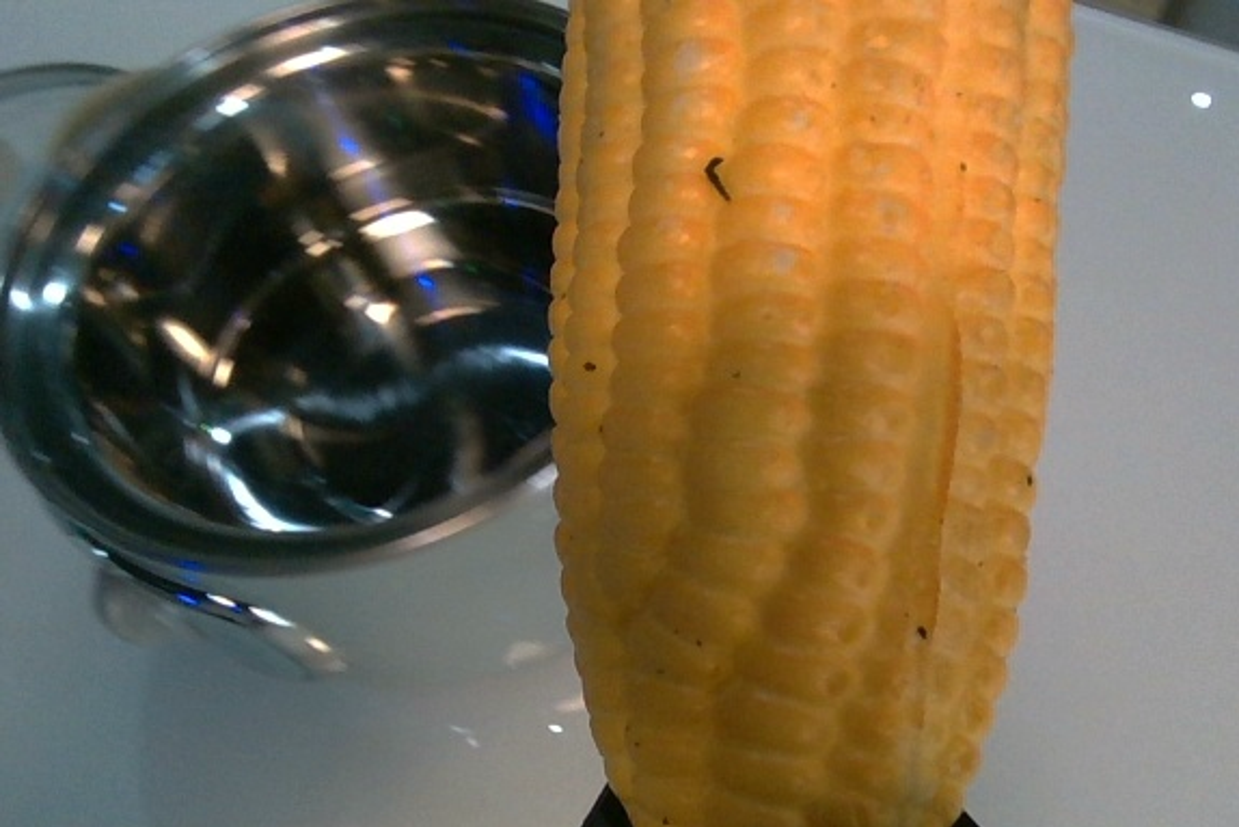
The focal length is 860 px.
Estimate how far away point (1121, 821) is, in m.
0.318
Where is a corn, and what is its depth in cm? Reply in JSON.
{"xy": [804, 275], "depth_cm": 6.6}
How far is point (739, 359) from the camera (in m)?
0.066
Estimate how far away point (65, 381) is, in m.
0.269
